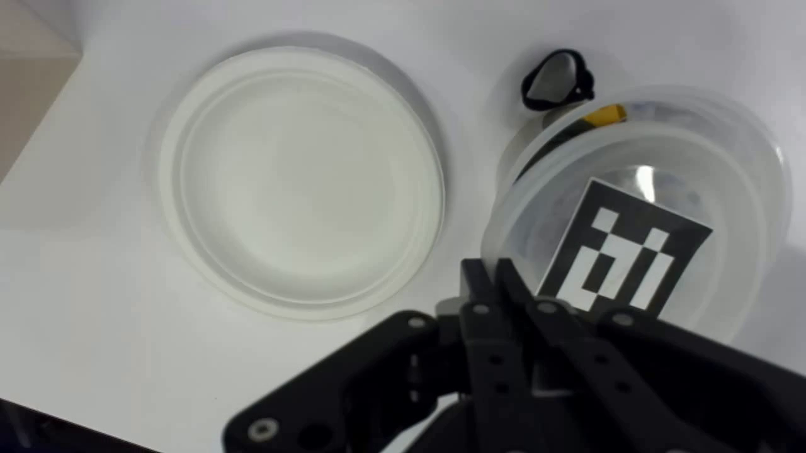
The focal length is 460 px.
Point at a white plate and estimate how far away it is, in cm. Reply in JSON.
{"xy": [302, 183], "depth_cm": 24.6}
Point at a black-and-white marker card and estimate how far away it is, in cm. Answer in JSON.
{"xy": [620, 248], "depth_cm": 17.6}
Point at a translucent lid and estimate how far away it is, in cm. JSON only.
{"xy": [724, 251], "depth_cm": 17.5}
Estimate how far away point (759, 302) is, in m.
0.28
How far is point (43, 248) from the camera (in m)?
0.27
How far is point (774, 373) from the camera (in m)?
0.10
